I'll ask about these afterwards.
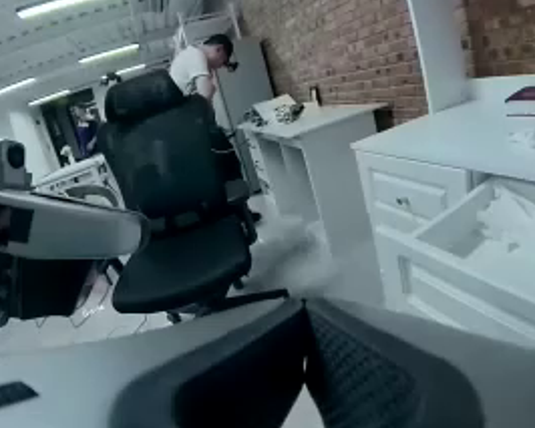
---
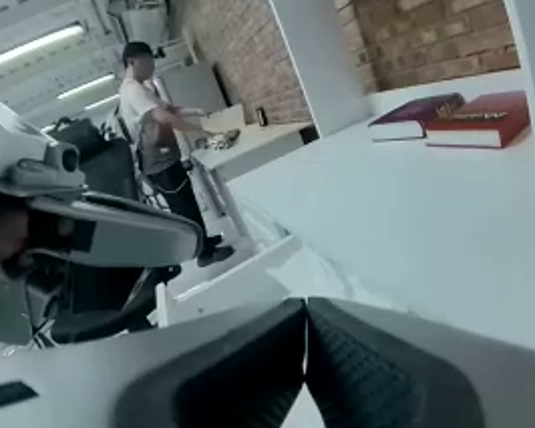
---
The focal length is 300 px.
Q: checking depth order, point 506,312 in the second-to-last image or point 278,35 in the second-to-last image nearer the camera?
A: point 506,312 in the second-to-last image
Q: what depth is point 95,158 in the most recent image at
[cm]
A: 137 cm
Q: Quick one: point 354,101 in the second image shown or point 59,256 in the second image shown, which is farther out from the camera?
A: point 354,101 in the second image shown
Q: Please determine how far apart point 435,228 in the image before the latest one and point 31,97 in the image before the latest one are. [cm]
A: 557 cm
